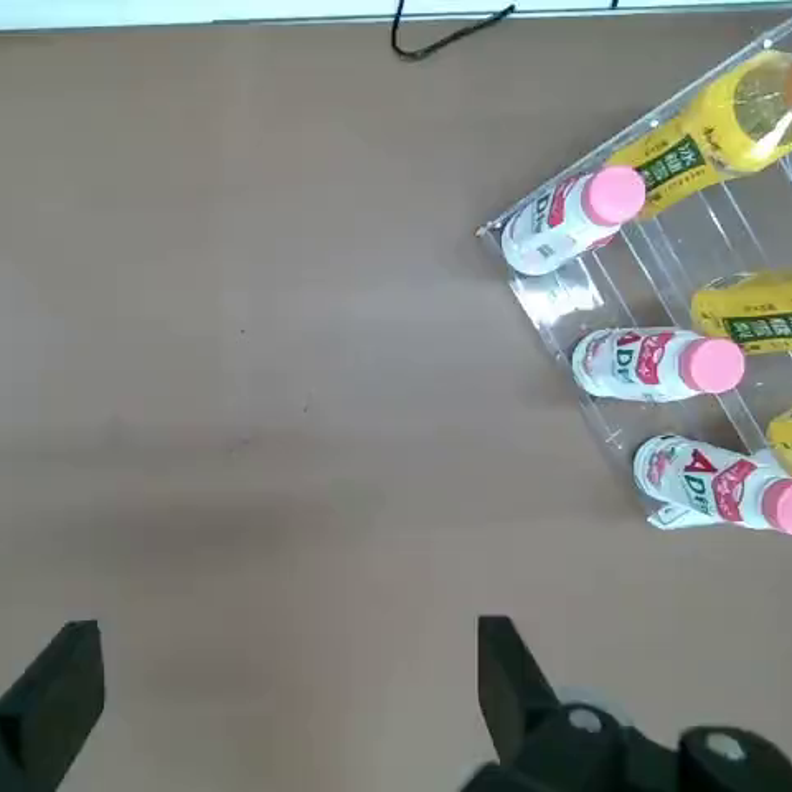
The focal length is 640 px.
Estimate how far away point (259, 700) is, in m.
0.67
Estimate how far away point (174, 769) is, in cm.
67.2
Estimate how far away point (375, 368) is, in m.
0.65
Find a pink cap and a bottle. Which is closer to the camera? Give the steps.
Pink cap: at (612, 197), depth ≈ 43.7 cm
Bottle: at (718, 482), depth ≈ 50.4 cm
Compare the depths: 43.7 < 50.4
Closer: pink cap
